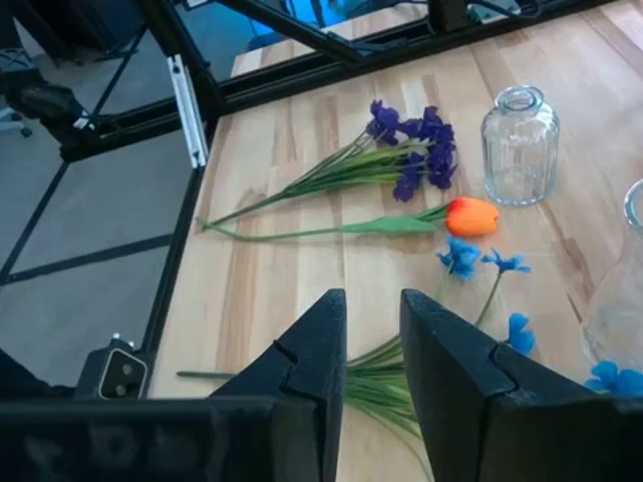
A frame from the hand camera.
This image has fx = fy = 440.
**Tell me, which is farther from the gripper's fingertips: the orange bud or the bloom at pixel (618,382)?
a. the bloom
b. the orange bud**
b

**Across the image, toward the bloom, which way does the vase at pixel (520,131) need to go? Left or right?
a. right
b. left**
a

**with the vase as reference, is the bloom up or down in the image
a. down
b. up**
a

